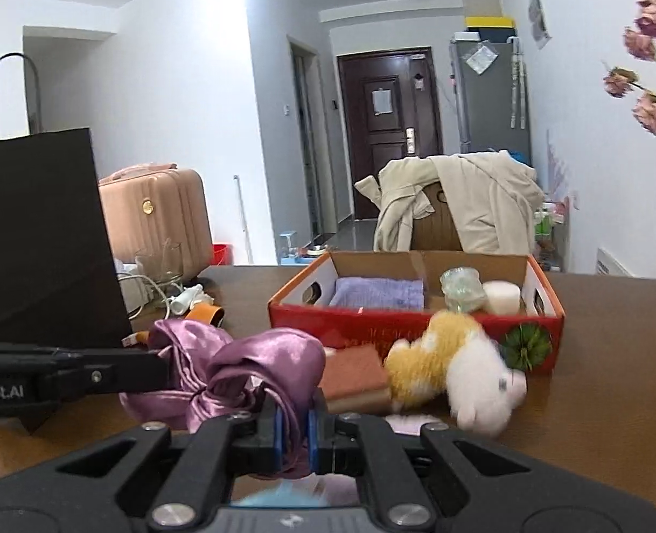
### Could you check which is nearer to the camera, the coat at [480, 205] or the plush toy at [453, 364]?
The plush toy.

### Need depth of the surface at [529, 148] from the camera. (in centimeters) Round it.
269cm.

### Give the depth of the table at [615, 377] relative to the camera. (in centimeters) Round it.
35cm.

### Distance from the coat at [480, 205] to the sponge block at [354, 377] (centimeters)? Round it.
95cm.

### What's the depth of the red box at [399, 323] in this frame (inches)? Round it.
16in.

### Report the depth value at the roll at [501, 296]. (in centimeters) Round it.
52cm.

